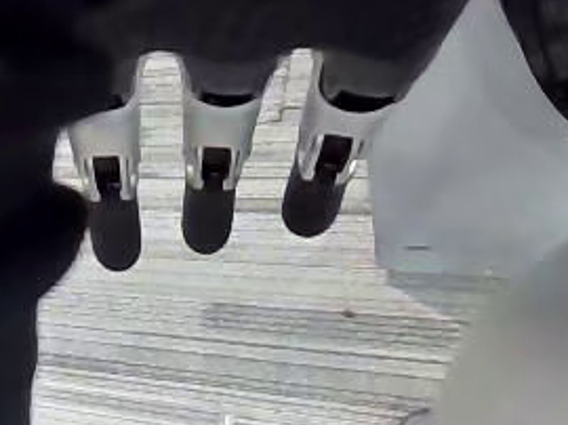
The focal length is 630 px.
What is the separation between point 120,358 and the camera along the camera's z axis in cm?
65.8

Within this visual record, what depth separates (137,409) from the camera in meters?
0.63

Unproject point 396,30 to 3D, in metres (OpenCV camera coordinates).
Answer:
(0.012, -0.020, 0.077)

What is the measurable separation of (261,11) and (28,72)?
2.8cm

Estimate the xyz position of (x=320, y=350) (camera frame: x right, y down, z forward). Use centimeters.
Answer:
(3.6, 13.6, 62.3)

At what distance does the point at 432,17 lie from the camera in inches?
3.07

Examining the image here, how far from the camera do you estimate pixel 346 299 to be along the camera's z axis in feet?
2.09

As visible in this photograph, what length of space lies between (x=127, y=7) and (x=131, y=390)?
0.64 metres

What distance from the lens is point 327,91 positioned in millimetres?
117

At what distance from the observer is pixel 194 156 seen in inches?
5.84

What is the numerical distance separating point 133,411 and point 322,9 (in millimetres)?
629

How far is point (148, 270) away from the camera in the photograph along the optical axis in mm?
691

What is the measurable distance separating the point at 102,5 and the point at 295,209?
110 millimetres

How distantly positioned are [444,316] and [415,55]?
55.8cm

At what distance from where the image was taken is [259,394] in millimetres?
617

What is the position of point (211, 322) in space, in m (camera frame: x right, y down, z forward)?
(-0.076, 0.115, 0.654)

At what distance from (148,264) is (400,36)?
2.105 ft

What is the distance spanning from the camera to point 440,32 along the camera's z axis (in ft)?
0.27
